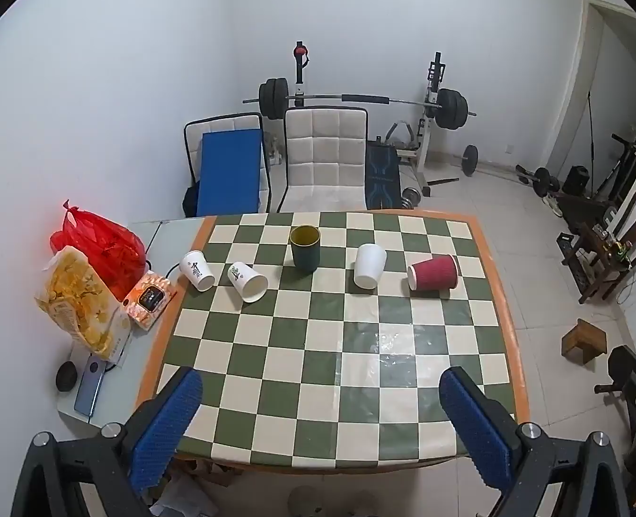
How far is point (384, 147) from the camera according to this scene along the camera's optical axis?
2.236 m

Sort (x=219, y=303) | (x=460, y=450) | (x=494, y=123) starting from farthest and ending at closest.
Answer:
(x=494, y=123) → (x=219, y=303) → (x=460, y=450)

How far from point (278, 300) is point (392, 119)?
219.5cm

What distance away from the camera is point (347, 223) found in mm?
860

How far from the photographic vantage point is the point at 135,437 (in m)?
0.064

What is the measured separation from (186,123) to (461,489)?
2178mm

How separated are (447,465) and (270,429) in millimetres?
967

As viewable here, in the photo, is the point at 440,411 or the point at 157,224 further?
the point at 157,224

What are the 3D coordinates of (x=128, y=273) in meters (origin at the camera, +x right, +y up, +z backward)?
(-0.524, -0.030, -0.682)

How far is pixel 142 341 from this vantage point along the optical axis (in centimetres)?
60.7

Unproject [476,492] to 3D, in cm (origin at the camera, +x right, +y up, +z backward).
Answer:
(70.2, -100.1, -81.4)

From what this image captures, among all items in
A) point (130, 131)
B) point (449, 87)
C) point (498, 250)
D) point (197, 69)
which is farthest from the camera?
point (449, 87)

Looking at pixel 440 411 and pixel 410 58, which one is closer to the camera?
pixel 440 411

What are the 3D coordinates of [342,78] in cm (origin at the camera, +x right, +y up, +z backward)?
(19.6, 145.7, -201.9)

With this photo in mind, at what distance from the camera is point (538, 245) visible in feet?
6.048

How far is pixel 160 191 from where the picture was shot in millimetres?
1129

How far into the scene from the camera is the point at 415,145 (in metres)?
2.342

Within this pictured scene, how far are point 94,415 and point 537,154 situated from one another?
12.371ft

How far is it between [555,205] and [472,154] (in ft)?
3.367

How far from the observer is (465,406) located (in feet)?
0.290

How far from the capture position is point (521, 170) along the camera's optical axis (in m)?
2.446

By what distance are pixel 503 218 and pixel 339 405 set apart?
2225 millimetres

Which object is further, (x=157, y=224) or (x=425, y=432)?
(x=157, y=224)
